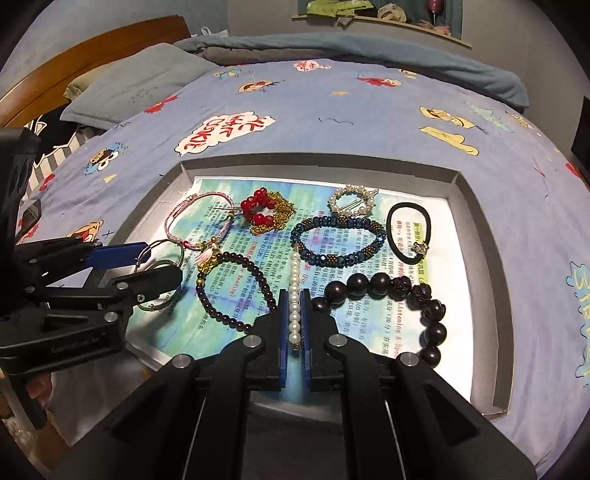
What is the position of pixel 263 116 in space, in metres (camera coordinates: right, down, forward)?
(-0.049, -0.217, 0.348)

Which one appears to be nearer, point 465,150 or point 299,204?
point 299,204

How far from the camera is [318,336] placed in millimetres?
84

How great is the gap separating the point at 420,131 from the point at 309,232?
26.4cm

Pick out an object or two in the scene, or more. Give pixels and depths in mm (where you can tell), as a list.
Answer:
- pearl hair clip [352,201]: 186 mm
- blue bead bracelet [337,240]
- shallow gray tray [483,236]: 118 mm
- small purple bead bracelet [236,288]
- black hair tie [408,233]
- large dark bead bracelet [402,295]

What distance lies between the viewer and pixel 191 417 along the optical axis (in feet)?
0.164

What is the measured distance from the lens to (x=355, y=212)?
0.178m

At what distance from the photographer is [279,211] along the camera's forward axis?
193mm

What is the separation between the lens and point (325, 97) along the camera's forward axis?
0.399 m

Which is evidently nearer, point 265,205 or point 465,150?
point 265,205

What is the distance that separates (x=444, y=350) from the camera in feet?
0.336

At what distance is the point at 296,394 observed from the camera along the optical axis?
10.1 centimetres

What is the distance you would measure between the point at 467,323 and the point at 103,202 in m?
0.452

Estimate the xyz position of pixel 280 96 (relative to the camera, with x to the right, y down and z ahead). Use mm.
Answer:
(-26, -321, 425)

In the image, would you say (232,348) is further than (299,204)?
No

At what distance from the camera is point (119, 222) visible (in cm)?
22.0

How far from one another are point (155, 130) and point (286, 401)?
0.526 metres

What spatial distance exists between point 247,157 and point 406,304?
0.613 feet
